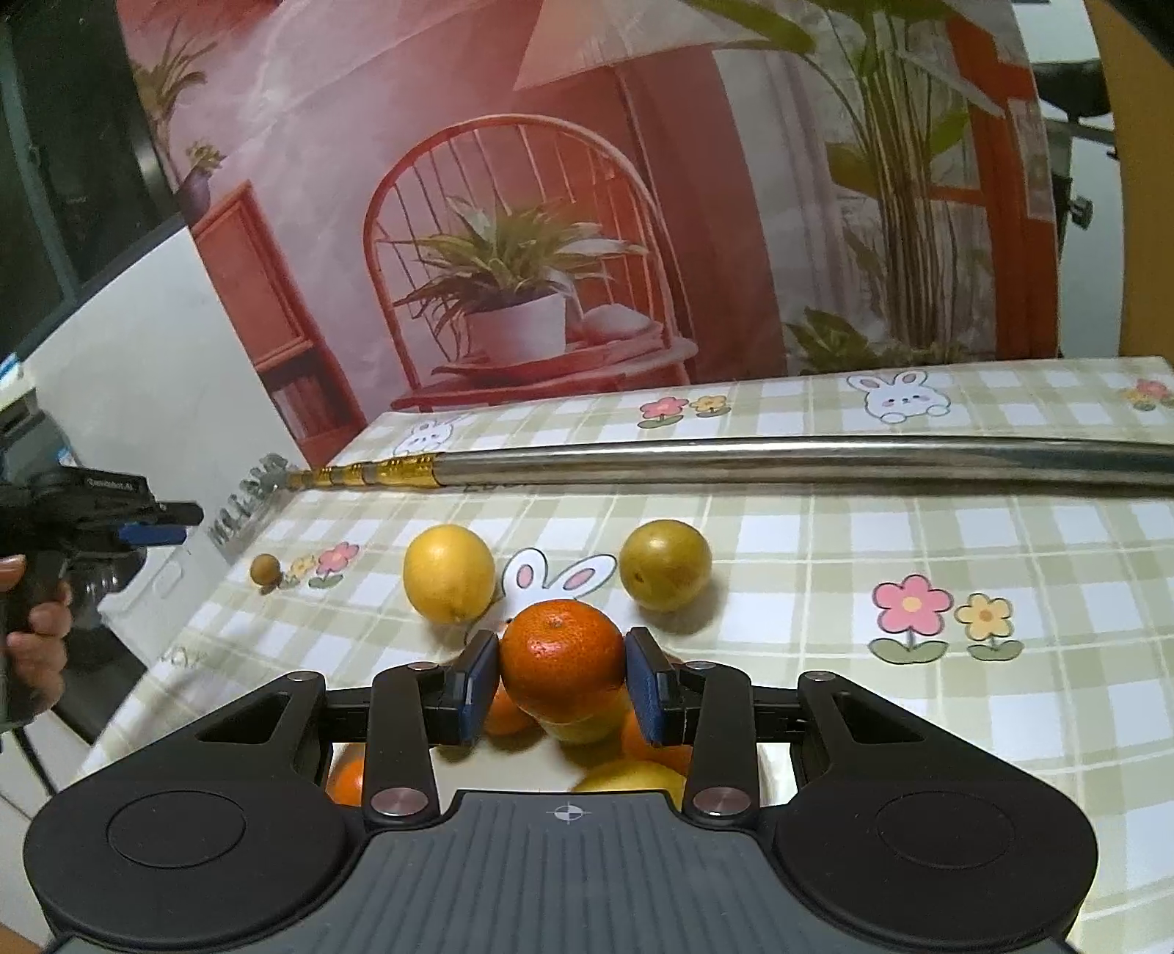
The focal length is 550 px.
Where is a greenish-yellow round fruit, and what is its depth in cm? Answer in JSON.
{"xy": [666, 563], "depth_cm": 27.0}
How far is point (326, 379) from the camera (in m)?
0.865
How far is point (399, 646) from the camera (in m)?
0.338
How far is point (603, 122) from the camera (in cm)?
51.6
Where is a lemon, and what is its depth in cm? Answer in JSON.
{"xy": [450, 573], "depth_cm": 27.6}
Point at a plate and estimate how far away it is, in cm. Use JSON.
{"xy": [478, 767], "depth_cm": 24.2}
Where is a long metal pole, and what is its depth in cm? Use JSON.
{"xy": [734, 459], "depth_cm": 34.6}
